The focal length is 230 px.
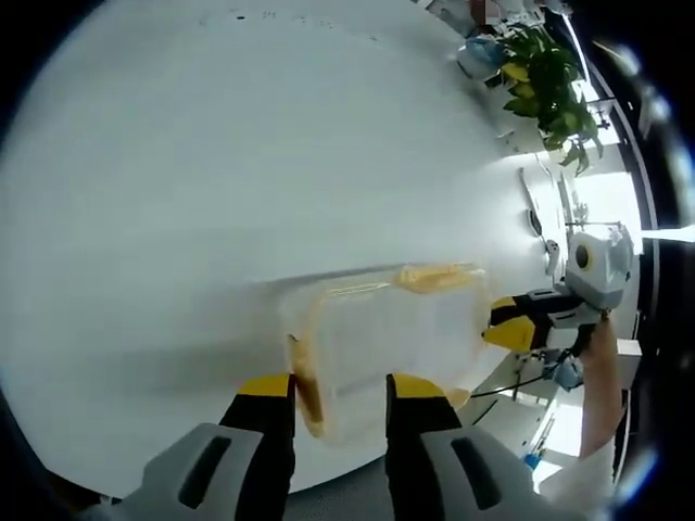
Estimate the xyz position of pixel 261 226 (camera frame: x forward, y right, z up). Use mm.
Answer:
(166, -64, 32)

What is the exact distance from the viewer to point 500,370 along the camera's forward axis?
1.839 meters

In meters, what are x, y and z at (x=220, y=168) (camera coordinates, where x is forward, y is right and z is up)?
(0.150, -0.098, 0.078)

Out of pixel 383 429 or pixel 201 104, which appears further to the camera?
pixel 383 429

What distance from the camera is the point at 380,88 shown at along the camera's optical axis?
221mm

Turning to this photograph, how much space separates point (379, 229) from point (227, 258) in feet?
0.449

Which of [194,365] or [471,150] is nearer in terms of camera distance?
[194,365]

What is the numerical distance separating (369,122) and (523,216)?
442 millimetres

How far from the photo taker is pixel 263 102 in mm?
161

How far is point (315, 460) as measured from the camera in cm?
18.4

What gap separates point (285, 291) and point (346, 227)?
76 millimetres

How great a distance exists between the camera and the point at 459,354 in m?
0.277

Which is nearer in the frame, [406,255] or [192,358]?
[192,358]

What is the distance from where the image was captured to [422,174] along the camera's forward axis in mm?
244

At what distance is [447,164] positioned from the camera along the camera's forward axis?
26.9cm

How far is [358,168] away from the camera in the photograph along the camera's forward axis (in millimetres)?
205

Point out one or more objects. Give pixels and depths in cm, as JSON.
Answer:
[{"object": "container", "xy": [391, 347], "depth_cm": 21.9}, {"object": "white table", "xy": [217, 163], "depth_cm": 14.8}]

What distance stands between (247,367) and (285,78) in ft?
0.894
